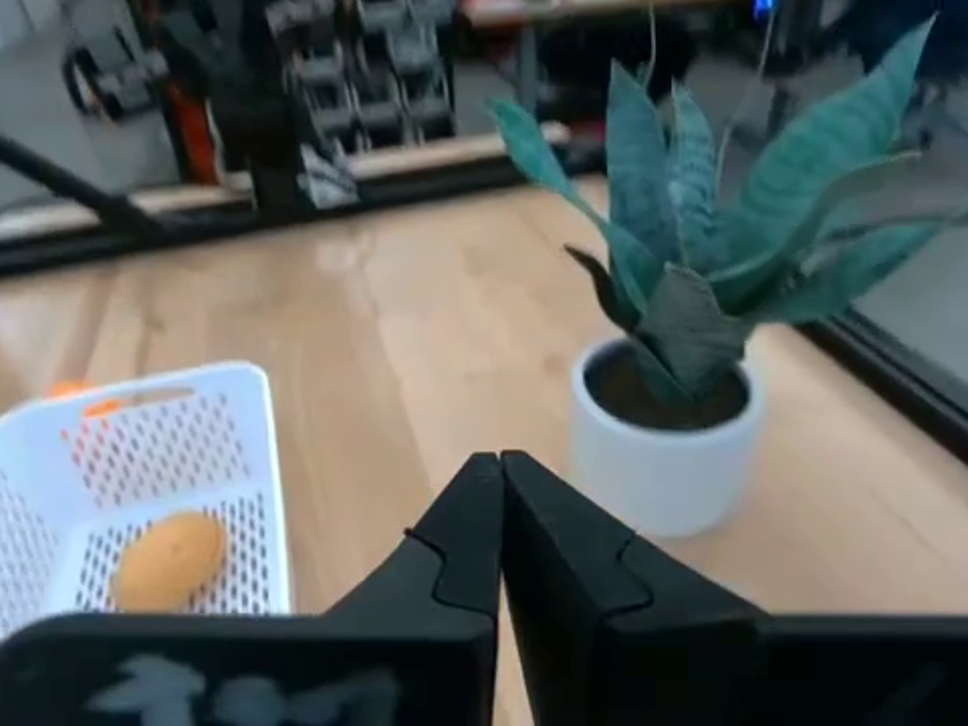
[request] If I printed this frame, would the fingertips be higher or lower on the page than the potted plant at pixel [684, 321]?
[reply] lower
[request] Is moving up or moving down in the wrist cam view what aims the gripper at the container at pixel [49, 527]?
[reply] down
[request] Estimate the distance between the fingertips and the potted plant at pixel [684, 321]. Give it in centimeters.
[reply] 18.2
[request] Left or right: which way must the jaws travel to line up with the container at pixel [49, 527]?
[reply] left
